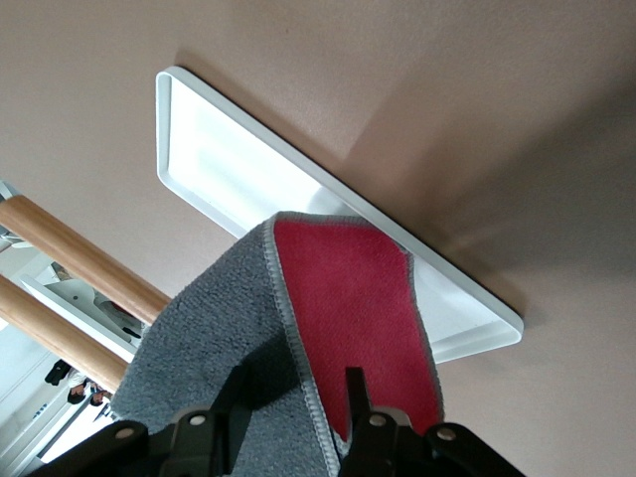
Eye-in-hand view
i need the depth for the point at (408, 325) Around 192 mm.
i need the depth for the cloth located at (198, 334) Around 156 mm.
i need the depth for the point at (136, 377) Around 160 mm.
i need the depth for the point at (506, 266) Around 187 mm.
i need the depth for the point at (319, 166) Around 201 mm.
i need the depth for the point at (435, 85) Around 142 mm.
